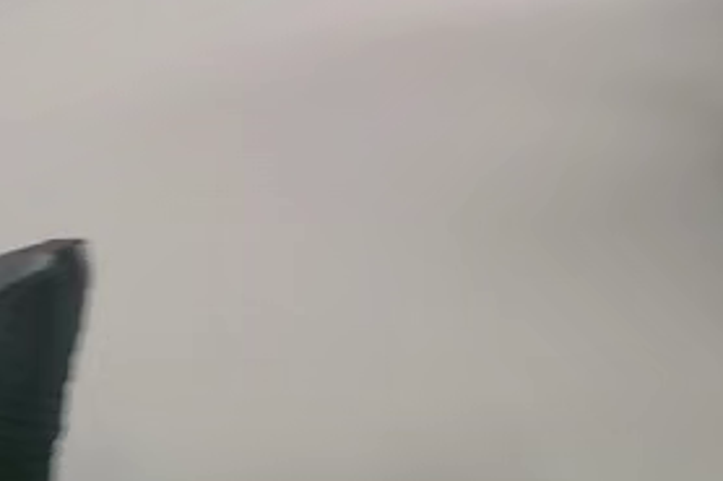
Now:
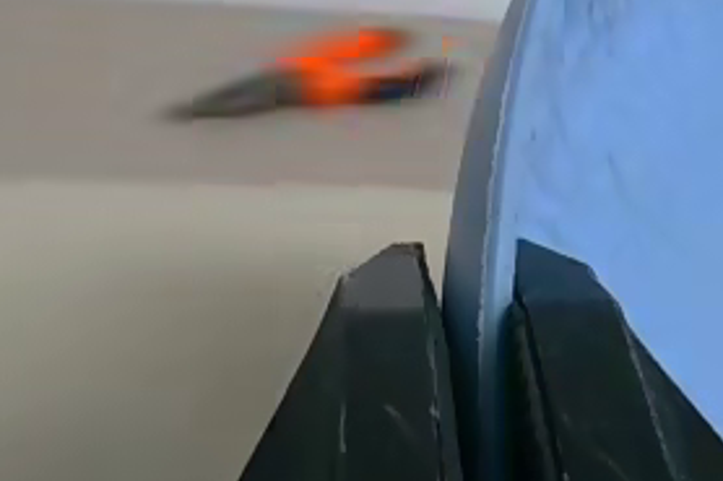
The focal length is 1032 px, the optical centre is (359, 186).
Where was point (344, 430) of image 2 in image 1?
on the gripper
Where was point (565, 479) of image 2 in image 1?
on the gripper
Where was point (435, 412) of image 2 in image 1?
on the gripper
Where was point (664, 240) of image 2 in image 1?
out of view
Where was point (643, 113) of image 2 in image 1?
out of view
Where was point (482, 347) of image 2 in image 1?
on the gripper
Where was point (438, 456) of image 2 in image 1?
on the gripper
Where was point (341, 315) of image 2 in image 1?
on the gripper
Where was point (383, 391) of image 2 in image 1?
on the gripper
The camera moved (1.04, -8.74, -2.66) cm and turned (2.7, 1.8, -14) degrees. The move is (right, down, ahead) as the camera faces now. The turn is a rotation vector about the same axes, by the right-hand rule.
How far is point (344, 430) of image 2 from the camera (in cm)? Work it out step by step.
Same point in image 1: it moves with the camera, so can't triangulate
Estimated depth: about 6.8 cm
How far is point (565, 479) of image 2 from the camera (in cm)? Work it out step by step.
Same point in image 1: it moves with the camera, so can't triangulate
Estimated depth: about 6.5 cm
